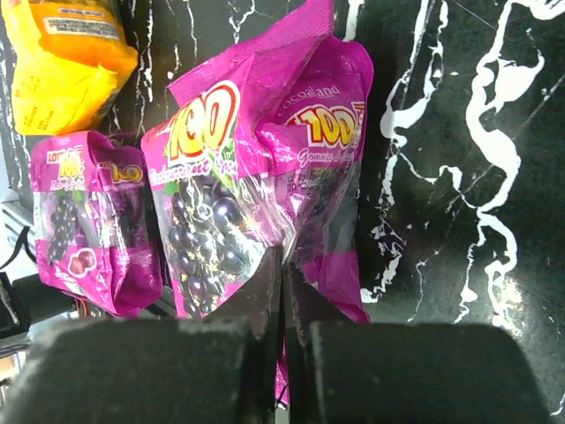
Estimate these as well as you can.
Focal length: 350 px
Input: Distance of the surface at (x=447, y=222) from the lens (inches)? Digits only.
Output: 6.6
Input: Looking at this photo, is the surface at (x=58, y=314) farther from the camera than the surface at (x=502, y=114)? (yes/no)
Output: yes
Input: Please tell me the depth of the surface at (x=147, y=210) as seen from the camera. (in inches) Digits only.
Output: 12.2
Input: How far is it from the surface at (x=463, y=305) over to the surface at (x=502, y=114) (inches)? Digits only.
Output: 3.6
